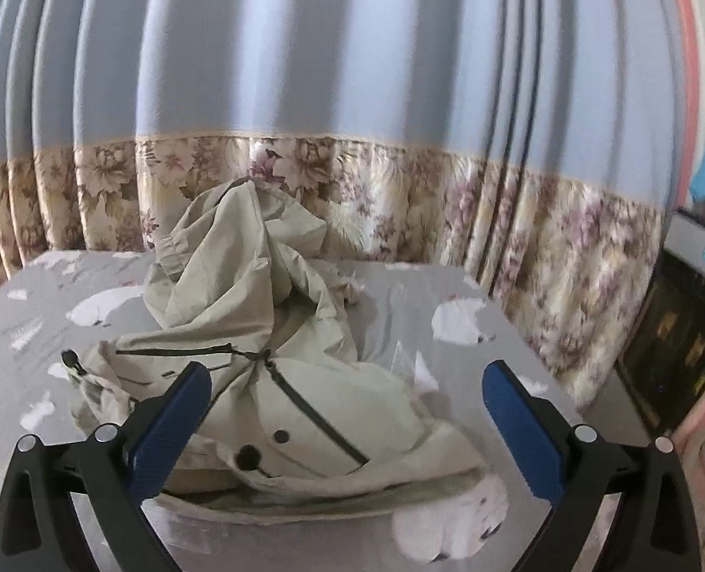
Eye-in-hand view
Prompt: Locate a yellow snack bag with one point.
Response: There isn't a yellow snack bag in this view.

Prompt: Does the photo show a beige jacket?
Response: Yep.

